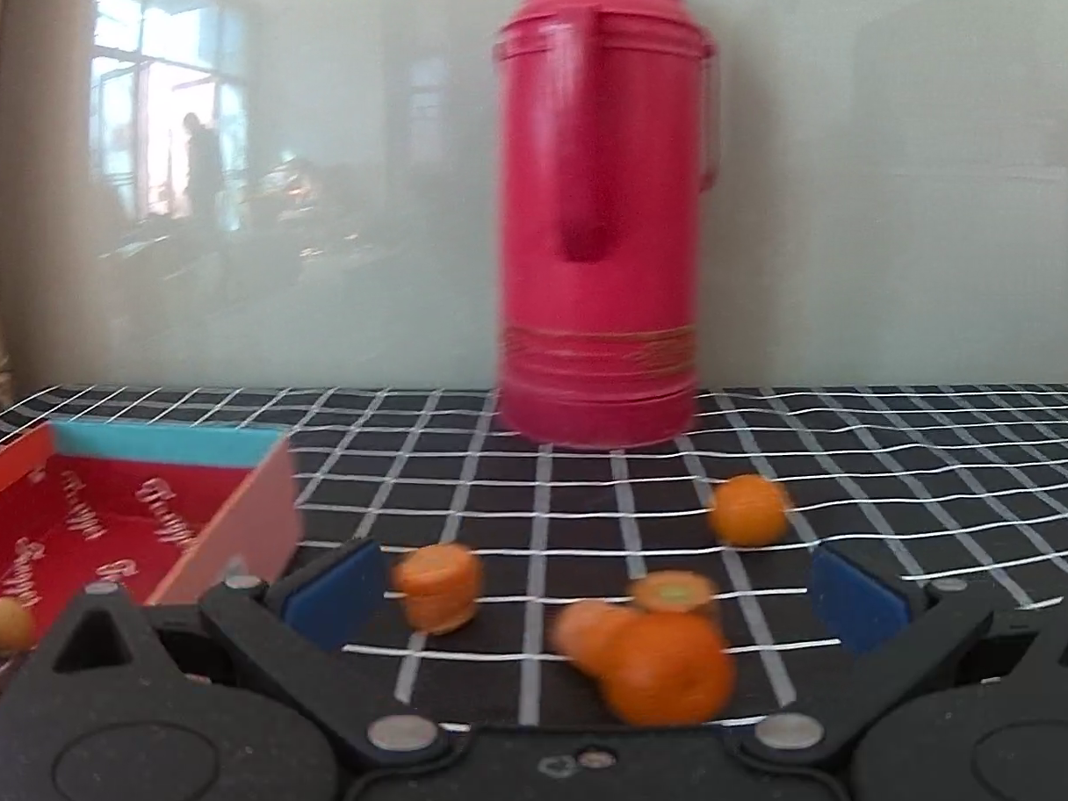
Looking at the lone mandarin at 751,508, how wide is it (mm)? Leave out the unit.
38

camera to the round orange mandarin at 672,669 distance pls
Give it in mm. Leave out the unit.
186

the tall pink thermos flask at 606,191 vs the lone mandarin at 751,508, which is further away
tall pink thermos flask

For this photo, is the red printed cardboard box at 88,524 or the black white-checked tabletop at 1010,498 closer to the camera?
red printed cardboard box

